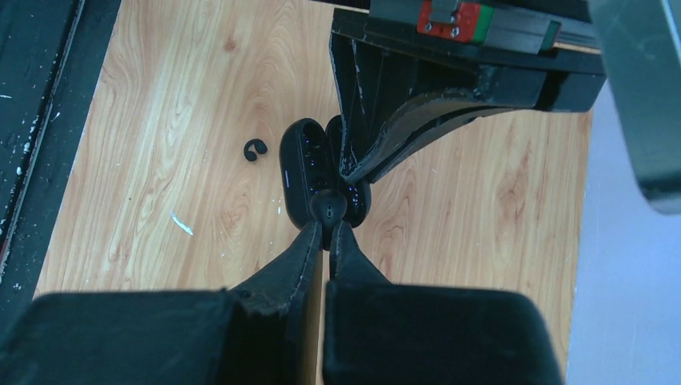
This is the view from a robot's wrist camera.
Query: Is point [340, 63] located more distant from the camera compared to point [338, 163]? Reply YES or NO.
Result: NO.
Query: Give the depth of point [608, 294] relative to the camera. Answer in a sentence.
Result: The z-distance from the camera to point [608, 294] is 0.505 meters.
Query: From where this photo was taken, how far away is point [136, 269]? Answer in a sentence.
Result: The distance between the lens and point [136, 269] is 0.352 meters.
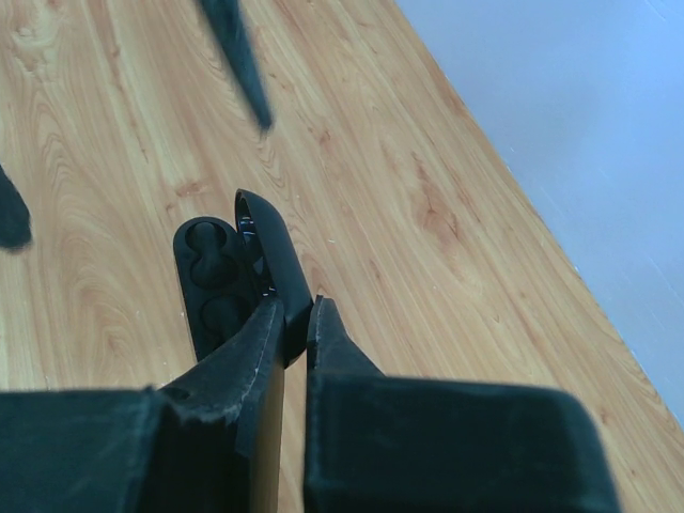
Query: Is point [291, 233] located more distant from the camera compared to point [452, 129]? Reply YES or NO.
Result: NO.
Query: Give the depth of point [601, 343] relative to the camera. Answer in a sentence.
Result: The z-distance from the camera to point [601, 343] is 0.554 meters.
Query: From where this photo was taken, how far away is point [328, 291]? Answer in a sentence.
Result: The distance between the lens and point [328, 291] is 0.474 meters.
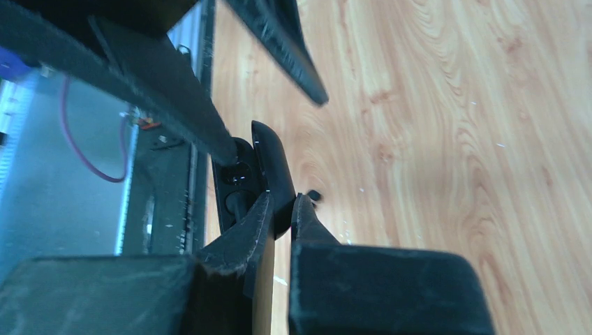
Query: Is point [314, 142] located more distant from the camera compared to point [472, 224]? Reply YES or NO.
Result: YES.
Query: Give the depth of point [300, 123] relative to the camera. Answer in a sentence.
Result: The z-distance from the camera to point [300, 123] is 0.460 meters.
Query: From where this photo was taken, how far away is point [477, 92]? Answer in a sentence.
Result: The distance between the lens and point [477, 92] is 0.391 meters.
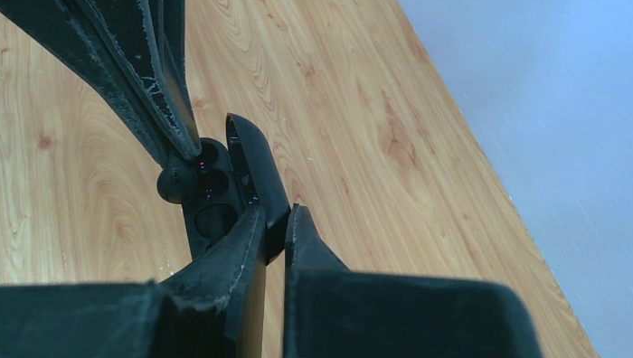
Query: Is point [165, 202] located more distant from the camera compared to point [433, 245]? Reply YES or NO.
Result: NO.
Query: Give the depth of point [276, 85] relative to the camera. Answer in a sentence.
Result: The z-distance from the camera to point [276, 85] is 0.536 meters.
Query: From where this photo was taken, how far away is point [11, 1]? Answer in a sentence.
Result: The distance between the lens and point [11, 1] is 0.082 meters.
